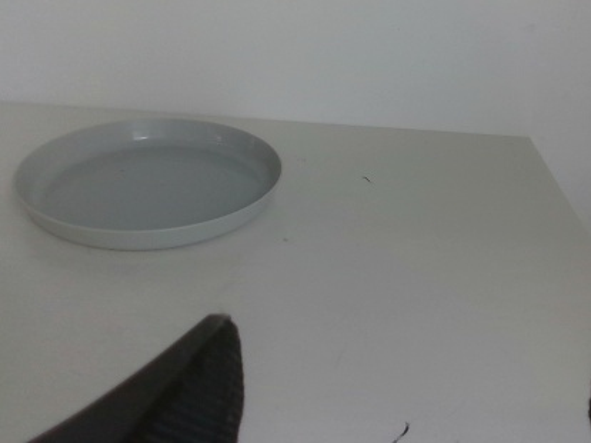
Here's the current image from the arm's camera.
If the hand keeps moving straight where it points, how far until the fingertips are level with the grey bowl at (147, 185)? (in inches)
14.4 in along the approach axis.
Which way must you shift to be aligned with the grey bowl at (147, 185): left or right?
From what I can see, left.
